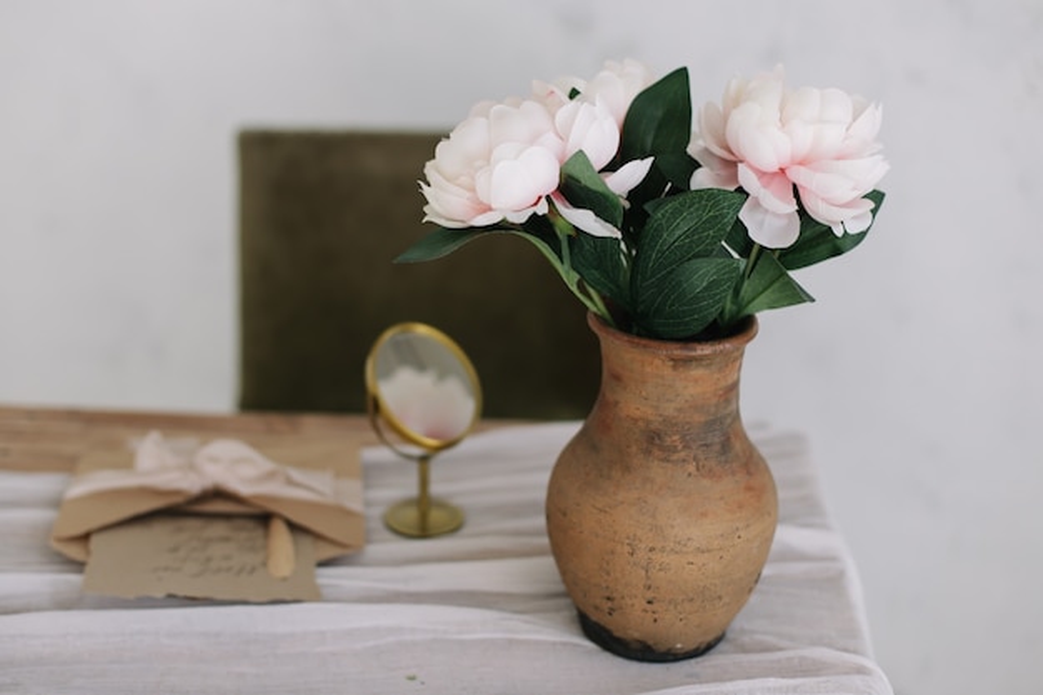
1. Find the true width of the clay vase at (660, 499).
0.144 metres.
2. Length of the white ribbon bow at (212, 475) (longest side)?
0.196 metres.
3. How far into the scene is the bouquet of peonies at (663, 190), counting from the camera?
1.187 metres.
